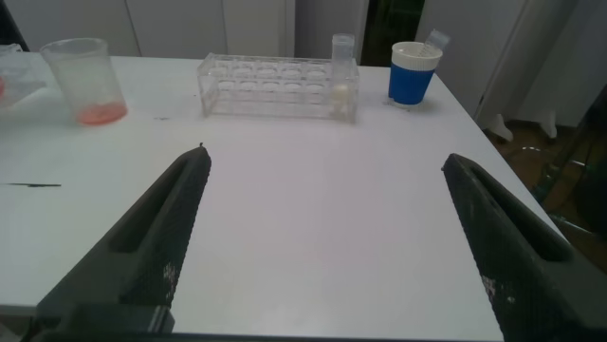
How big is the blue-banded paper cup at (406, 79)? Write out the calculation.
Actual size ≈ 10.5 cm
Endpoints: (398, 103), (420, 42)
Size in the image = √((420 - 398)² + (103 - 42)²) = 65 px
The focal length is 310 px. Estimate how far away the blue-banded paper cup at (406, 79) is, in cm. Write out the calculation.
Depth = focal length × actual size / size in the image = 310 × 10.5 / 65 = 50.1 cm
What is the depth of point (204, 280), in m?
0.271
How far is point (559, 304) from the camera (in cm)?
6.4
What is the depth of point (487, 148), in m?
0.439
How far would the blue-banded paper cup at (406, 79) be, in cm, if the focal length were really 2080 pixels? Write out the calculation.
Depth = focal length × actual size / size in the image = 2080 × 10.5 / 65 = 336.0 cm
